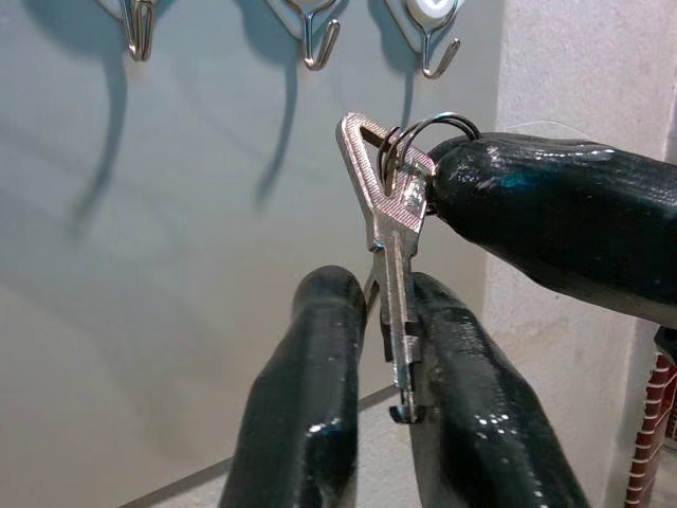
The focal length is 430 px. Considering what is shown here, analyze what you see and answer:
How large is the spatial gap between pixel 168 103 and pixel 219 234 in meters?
0.049

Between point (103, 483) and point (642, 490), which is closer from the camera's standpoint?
point (103, 483)

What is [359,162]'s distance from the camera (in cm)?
8.5

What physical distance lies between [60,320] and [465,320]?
129 millimetres

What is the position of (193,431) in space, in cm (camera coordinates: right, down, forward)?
(-6.3, 7.4, 17.1)

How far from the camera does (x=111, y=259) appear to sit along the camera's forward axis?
0.140 m

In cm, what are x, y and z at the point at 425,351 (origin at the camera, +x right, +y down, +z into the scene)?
(1.4, 1.7, 7.3)

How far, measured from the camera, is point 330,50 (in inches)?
6.11

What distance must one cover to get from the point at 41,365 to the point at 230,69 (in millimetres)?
119

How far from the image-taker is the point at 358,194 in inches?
3.44

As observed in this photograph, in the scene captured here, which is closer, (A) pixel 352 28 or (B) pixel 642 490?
(A) pixel 352 28

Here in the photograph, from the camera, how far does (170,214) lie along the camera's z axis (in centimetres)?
14.8

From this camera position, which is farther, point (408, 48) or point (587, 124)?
point (587, 124)

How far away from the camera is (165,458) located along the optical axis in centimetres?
16.6

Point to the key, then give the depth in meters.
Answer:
[391,250], 0.083 meters

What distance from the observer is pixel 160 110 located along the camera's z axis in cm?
13.9

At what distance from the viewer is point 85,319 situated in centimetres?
13.9

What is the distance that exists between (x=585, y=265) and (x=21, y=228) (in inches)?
5.93
